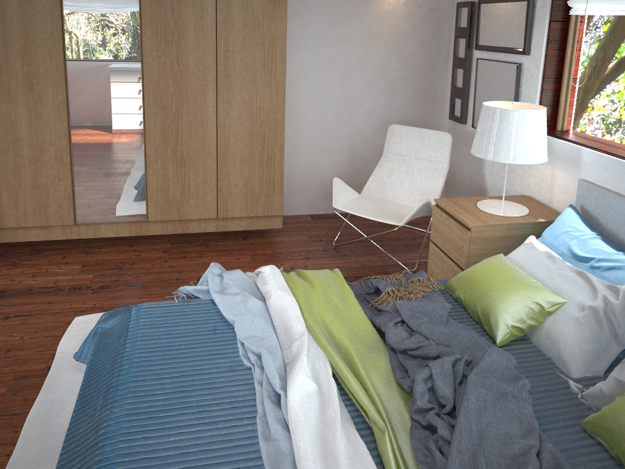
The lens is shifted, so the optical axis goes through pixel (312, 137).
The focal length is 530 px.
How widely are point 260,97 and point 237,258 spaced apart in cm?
105

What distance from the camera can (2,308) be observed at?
2775mm

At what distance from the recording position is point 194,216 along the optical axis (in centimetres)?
348

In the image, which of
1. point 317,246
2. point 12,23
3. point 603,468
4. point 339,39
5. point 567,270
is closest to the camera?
point 603,468

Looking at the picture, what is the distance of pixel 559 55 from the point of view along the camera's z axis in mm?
3144

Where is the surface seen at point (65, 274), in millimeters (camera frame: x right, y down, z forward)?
(-1465, 811, 3160)

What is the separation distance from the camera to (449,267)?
2951mm

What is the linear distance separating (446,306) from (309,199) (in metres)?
2.22

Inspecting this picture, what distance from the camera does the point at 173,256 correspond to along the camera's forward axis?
3.45m

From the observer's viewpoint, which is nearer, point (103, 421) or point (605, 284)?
point (103, 421)

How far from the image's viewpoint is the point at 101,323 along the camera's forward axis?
7.37 ft

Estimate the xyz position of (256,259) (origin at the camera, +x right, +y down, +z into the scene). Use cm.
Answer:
(-36, 79, 344)

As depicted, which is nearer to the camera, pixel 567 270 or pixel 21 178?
pixel 567 270

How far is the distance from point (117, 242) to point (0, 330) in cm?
110

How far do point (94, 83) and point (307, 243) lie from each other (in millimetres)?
1740

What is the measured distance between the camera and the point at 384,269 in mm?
3359

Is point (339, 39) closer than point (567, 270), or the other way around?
point (567, 270)

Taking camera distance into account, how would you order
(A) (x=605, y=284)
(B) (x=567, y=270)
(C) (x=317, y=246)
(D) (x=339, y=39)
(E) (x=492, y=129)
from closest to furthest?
(A) (x=605, y=284) < (B) (x=567, y=270) < (E) (x=492, y=129) < (C) (x=317, y=246) < (D) (x=339, y=39)

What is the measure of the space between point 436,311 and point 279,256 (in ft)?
5.25

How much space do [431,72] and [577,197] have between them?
5.70 ft

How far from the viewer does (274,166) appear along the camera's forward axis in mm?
3527

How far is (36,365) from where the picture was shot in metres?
2.33

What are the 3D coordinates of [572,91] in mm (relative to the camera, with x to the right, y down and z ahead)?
(1508, -270, 3092)
